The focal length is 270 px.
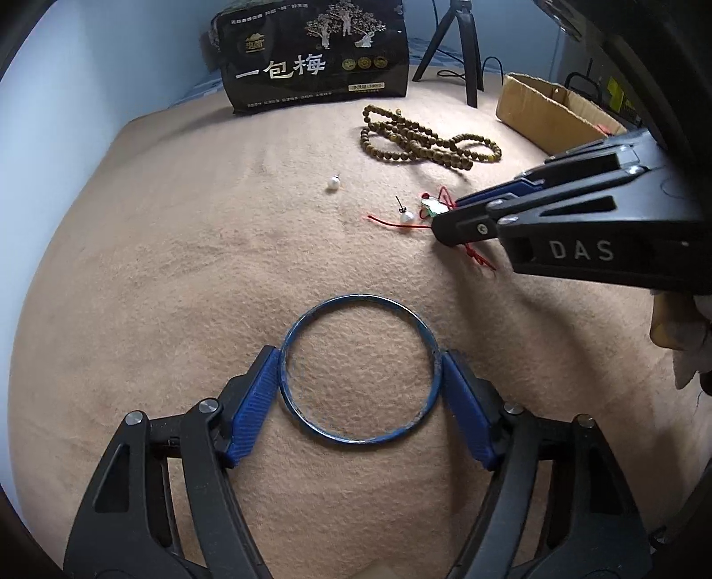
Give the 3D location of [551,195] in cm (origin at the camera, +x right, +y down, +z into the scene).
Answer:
(6.6, -2.9, 7.3)

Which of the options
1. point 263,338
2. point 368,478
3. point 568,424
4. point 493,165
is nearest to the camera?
point 568,424

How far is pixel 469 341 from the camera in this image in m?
0.118

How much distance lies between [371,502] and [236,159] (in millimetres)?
263

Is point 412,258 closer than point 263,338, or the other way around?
point 263,338

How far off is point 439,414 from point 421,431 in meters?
0.011

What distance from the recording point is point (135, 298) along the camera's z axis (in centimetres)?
13.5

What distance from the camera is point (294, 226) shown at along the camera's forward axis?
0.528ft

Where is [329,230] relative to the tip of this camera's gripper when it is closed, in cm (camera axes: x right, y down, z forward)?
(-1.6, -6.5, 2.8)

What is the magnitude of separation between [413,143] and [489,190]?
91 mm

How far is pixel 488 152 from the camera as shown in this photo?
0.704ft

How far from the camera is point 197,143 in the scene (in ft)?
0.818

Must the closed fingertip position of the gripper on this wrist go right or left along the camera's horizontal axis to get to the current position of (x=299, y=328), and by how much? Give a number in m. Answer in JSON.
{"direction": "left", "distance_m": 0.026}

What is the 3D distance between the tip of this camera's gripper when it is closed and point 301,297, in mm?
38

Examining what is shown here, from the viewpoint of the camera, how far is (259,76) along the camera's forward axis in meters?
0.254

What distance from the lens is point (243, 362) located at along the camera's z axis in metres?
0.115

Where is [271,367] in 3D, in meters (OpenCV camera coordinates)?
(-0.035, 0.035, 0.105)

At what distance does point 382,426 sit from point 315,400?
30 mm

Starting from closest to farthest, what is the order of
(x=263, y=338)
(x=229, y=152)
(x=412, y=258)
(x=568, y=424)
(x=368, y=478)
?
(x=568, y=424) → (x=368, y=478) → (x=263, y=338) → (x=412, y=258) → (x=229, y=152)

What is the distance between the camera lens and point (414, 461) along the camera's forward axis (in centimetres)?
9.1

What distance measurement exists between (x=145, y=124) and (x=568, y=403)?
66.9 cm

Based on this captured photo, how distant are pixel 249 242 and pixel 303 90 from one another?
0.247 m

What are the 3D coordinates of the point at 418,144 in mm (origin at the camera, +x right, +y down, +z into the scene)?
(51, -112, 201)

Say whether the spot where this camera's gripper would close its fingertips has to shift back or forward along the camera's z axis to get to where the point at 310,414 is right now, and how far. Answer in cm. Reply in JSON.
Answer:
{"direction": "back", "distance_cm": 2.7}

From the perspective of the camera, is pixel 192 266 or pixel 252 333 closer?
pixel 252 333

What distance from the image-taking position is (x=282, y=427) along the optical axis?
100 millimetres

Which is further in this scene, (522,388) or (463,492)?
(522,388)
